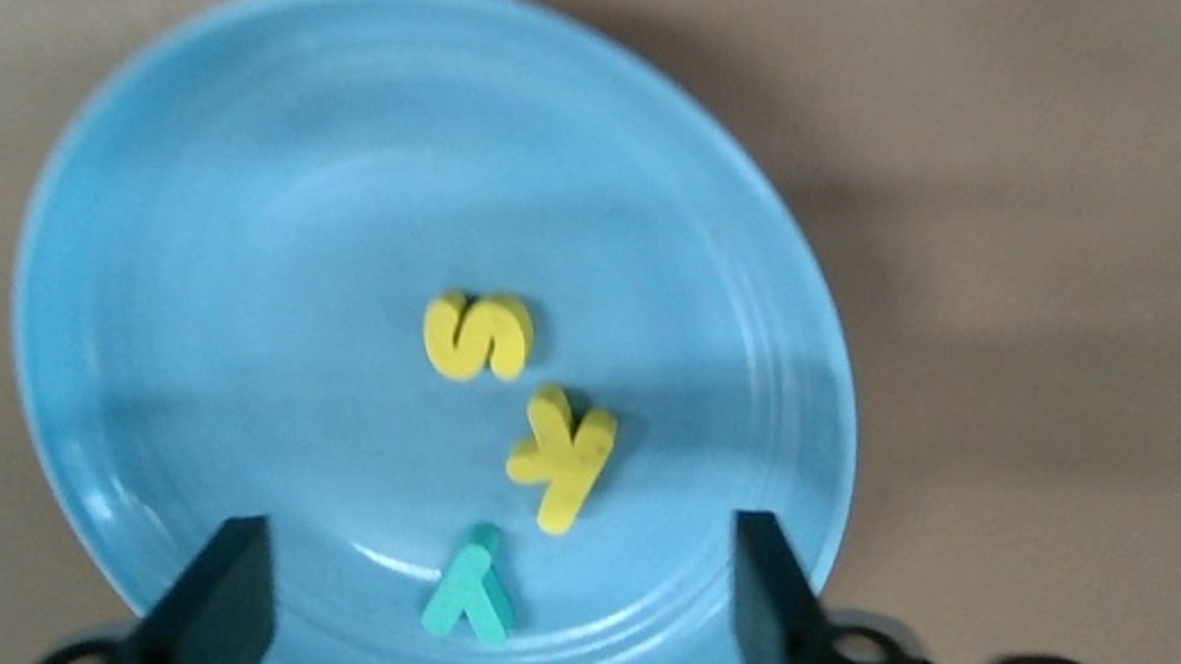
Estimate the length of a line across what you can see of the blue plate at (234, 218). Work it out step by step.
True size ≈ 19.3 cm
Opposite edges: (17, 360), (847, 360)
Size in pixels = 847 - 17 = 830 px
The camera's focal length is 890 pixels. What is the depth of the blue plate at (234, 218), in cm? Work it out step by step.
Distance from the camera = focal length · true size / size in pixels = 890 · 19.3 / 830 = 20.7 cm
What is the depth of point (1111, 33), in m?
0.174
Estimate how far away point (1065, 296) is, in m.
0.189
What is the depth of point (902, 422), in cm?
20.4
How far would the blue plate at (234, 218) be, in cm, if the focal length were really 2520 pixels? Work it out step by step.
Distance from the camera = focal length · true size / size in pixels = 2520 · 19.3 / 830 = 58.6 cm
